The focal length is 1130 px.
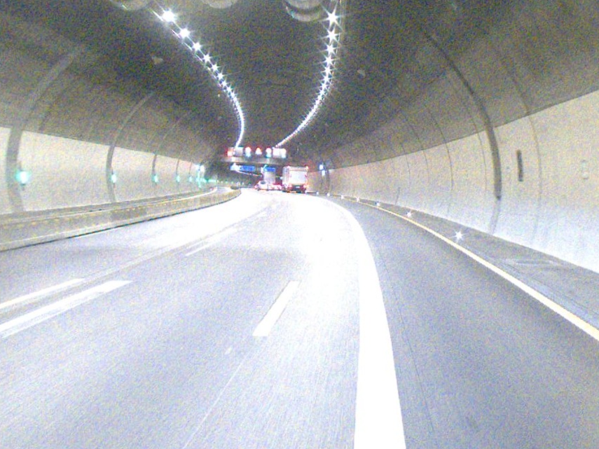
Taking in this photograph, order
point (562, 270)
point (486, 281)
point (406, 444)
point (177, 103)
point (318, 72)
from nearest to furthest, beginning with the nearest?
point (406, 444), point (486, 281), point (562, 270), point (318, 72), point (177, 103)

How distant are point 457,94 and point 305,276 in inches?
764

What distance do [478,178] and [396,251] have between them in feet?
47.3

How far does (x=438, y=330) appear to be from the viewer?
37.3 feet

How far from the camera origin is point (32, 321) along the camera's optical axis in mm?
12592

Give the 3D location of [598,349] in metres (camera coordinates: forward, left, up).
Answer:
(10.14, -2.72, -1.08)

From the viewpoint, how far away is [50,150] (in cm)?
4901

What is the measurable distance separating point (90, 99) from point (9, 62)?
45.2ft

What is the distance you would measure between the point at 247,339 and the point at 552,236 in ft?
46.6

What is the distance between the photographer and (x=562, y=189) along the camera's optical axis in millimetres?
23559

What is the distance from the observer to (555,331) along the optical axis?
1137cm

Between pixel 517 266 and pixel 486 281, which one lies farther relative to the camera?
pixel 517 266

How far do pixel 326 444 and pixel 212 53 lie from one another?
5457 cm

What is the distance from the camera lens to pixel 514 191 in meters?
30.1

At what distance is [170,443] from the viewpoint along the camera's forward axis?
6.78 meters

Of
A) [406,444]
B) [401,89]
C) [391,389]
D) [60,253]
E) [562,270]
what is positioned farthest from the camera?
[401,89]

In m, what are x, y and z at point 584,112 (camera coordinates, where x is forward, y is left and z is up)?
(20.39, -5.24, 1.96)

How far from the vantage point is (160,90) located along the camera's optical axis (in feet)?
209

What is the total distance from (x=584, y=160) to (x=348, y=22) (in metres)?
22.6

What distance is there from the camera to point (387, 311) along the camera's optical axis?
1317 cm

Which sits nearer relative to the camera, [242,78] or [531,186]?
[531,186]

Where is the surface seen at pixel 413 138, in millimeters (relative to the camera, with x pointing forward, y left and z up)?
(58552, -5945, 4289)

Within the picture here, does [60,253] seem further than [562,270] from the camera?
Yes
